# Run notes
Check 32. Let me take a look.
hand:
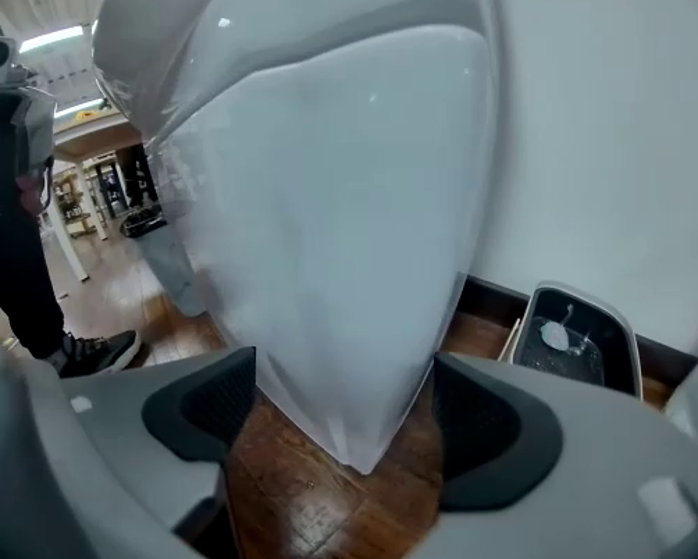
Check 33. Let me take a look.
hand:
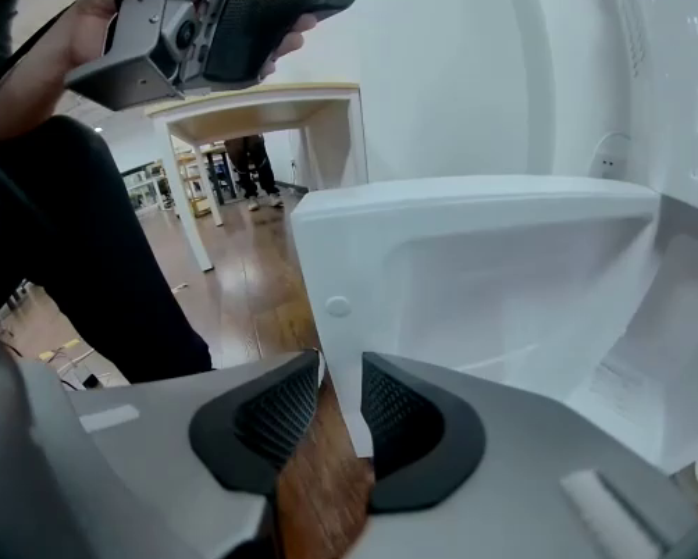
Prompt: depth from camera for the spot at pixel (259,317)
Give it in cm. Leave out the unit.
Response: 60.3

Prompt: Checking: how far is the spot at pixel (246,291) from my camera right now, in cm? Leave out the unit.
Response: 72.3

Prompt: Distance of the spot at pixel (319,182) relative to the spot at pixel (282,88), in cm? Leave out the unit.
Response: 103.0

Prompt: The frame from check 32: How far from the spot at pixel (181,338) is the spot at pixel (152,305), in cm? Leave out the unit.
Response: 24.4

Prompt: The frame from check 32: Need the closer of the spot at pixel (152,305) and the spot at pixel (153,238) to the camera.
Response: spot at pixel (153,238)

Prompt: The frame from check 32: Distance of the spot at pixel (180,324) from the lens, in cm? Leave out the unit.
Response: 45.9

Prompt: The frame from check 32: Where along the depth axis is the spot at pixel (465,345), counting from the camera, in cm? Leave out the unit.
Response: 36.9

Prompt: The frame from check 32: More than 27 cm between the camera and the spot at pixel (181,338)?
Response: yep

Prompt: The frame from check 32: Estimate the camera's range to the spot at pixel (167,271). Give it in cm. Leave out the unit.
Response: 40.7

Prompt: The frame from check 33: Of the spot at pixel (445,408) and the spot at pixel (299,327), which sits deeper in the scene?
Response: spot at pixel (299,327)

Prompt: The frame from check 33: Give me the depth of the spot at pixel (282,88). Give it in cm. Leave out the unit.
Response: 61.4

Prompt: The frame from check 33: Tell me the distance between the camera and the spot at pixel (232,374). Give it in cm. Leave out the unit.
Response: 7.4

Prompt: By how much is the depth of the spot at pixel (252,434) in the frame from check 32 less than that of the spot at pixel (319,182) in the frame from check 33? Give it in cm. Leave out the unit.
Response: 135.3

